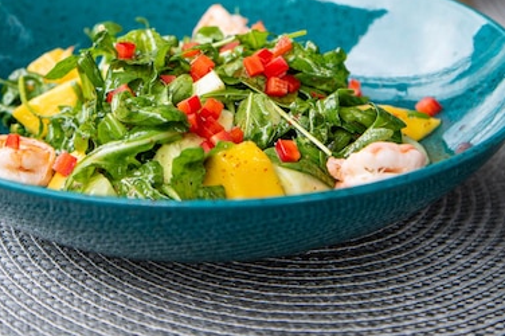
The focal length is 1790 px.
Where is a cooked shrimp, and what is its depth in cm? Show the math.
Pixel: (376, 163)
Edge pixels: (329, 172), (425, 152)
Size in pixels = sqrt((425 - 329)**2 + (172 - 152)**2) = 98 px
True size ~ 3.5 cm
Depth = focal length * true size / size in pixels = 1790 * 3.5 / 98 = 63.9 cm
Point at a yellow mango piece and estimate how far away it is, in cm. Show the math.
Pixel: (243, 172)
Edge pixels: (207, 161), (282, 187)
Size in pixels = sqrt((282 - 207)**2 + (187 - 161)**2) = 79 px
True size ~ 2.8 cm
Depth = focal length * true size / size in pixels = 1790 * 2.8 / 79 = 63.4 cm
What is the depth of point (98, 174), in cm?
64.3
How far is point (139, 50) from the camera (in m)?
0.714
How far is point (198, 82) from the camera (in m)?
0.686
